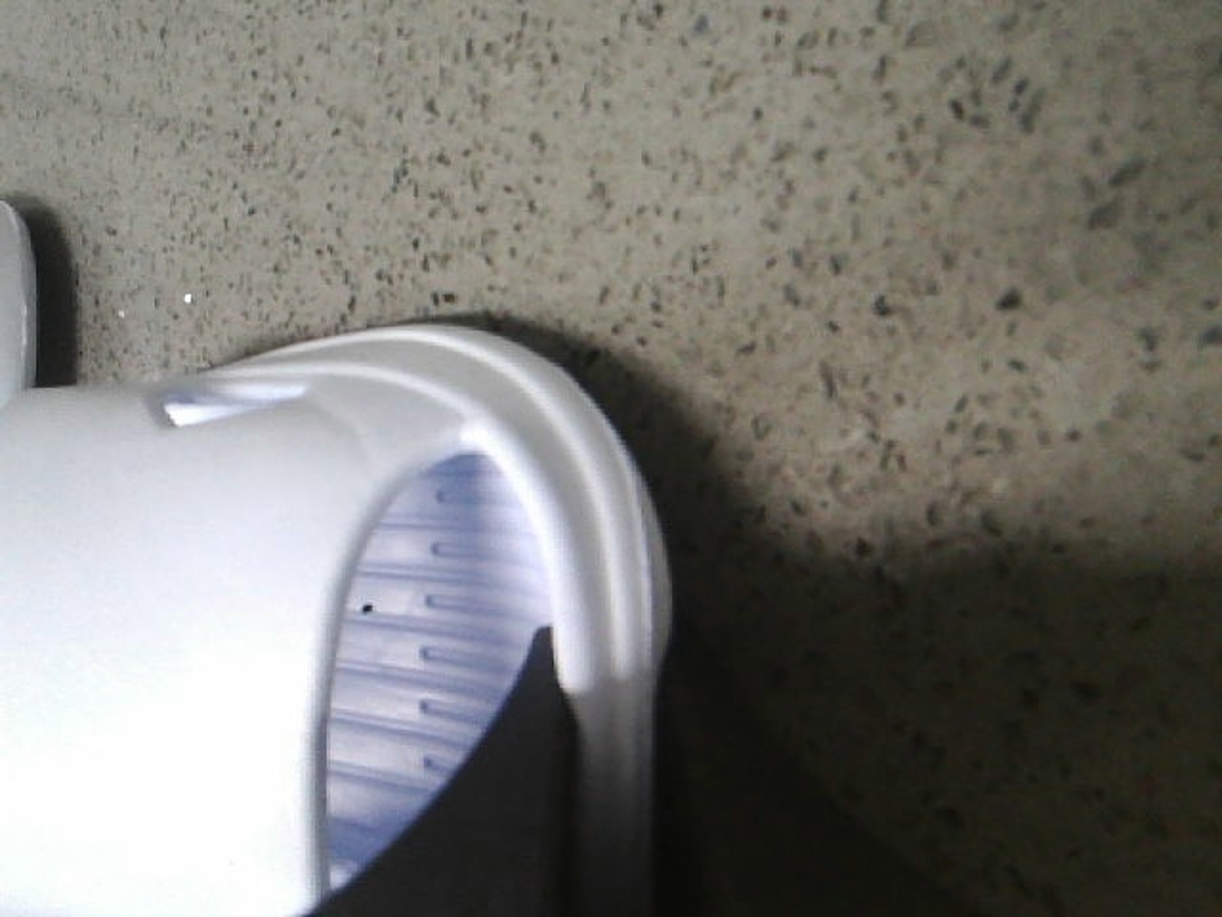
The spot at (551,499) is 2.6 cm above the floor.
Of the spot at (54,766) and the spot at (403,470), the spot at (403,470) is lower.
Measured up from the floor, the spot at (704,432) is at 0.0 cm.
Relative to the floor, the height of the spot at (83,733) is 4.7 cm.
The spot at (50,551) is 4.5 cm above the floor.
